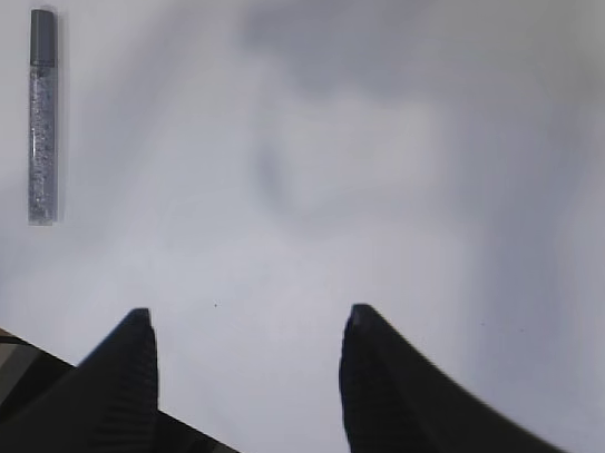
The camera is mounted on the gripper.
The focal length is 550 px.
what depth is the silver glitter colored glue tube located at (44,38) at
13 in
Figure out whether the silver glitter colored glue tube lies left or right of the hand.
left
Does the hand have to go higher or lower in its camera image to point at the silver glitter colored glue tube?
up
